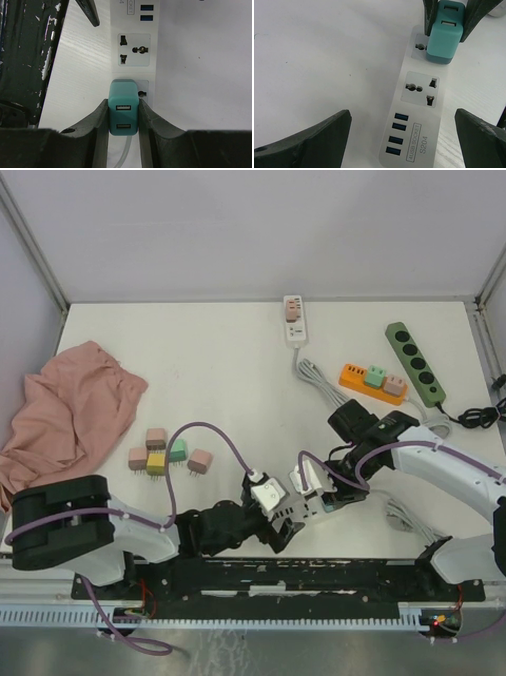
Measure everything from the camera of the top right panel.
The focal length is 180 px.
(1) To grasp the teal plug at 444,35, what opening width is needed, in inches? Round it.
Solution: Approximately 1 in.
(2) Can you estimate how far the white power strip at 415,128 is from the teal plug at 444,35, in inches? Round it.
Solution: ~3 in
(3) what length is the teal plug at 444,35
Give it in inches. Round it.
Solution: About 2 in, I think.
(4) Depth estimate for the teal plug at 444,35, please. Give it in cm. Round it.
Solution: The depth is 15 cm.
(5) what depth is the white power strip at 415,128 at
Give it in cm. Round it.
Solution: Its depth is about 17 cm.
